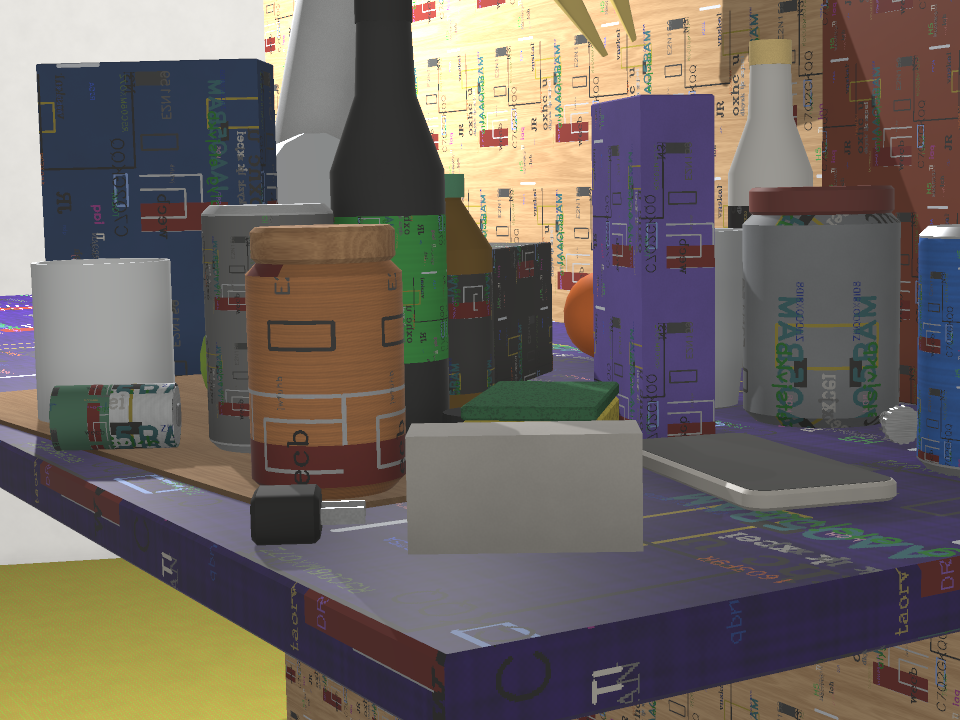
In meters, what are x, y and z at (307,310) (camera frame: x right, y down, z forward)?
(-0.070, -0.020, 0.649)

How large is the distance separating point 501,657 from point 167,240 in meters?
0.726

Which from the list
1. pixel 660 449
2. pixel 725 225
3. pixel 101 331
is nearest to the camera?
pixel 660 449

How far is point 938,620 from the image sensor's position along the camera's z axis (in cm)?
54.9

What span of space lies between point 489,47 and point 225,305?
3.505 feet

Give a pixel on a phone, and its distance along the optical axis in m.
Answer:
[762, 472], 0.661 m

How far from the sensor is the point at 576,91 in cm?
164.7

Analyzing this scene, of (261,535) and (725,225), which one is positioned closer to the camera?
(261,535)

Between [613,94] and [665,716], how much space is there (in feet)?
2.054

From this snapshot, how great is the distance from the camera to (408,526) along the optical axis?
0.571m

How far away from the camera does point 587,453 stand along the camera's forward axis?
0.566 metres

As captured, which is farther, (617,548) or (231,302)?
(231,302)

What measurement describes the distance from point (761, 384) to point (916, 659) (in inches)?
20.90

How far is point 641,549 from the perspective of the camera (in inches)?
22.43

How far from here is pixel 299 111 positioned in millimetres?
1353

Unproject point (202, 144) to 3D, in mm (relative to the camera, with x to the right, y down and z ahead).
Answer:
(-195, -151, 1115)

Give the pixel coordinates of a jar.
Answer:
(821, 305)

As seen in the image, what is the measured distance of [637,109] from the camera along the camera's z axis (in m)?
0.787

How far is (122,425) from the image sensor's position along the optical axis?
78.9 cm
